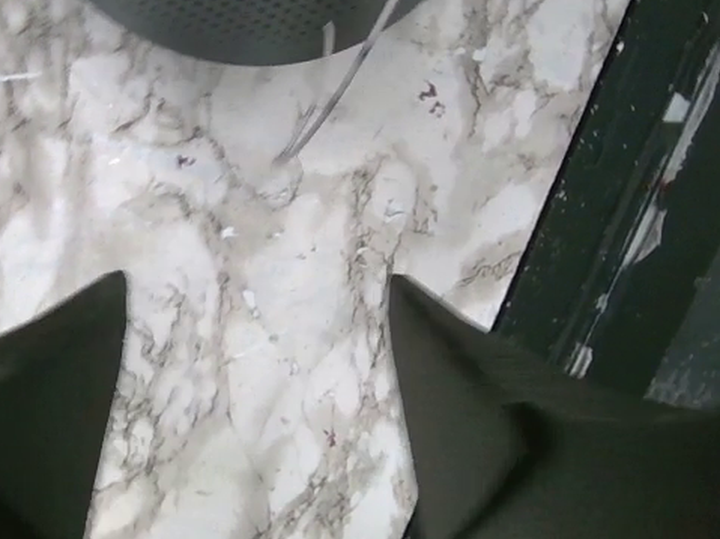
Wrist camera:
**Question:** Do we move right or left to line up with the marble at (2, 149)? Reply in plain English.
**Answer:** The marble at (2, 149) is positioned to the gripper's left.

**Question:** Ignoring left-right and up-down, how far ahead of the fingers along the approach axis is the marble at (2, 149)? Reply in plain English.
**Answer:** Projected onto the approach axis, the distance from the fingertips to the marble at (2, 149) comes to 13.3 cm.

